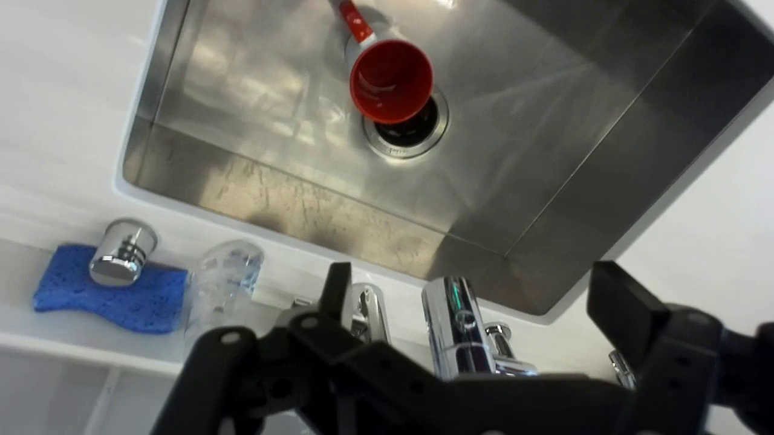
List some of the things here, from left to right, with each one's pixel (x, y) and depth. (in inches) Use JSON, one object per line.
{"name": "chrome cylindrical cap", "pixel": [126, 245], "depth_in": 15.9}
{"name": "blue sponge", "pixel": [152, 304], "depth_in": 16.4}
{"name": "clear plastic cup", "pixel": [224, 280], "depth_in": 17.2}
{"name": "red and white mug", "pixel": [391, 79], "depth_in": 20.6}
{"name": "metal sink drain", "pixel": [410, 138], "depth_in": 24.1}
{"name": "chrome faucet", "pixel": [460, 343], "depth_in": 9.8}
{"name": "metal sink", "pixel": [567, 120], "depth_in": 25.2}

